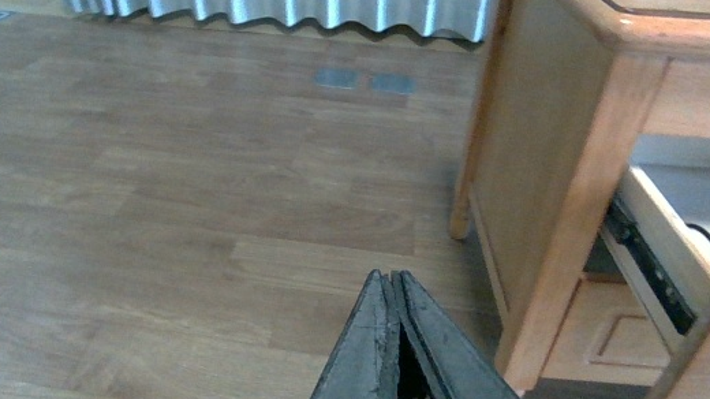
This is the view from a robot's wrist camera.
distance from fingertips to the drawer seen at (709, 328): 34.5 centimetres
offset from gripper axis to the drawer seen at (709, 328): right: 23.3 centimetres / down: 18.5 centimetres
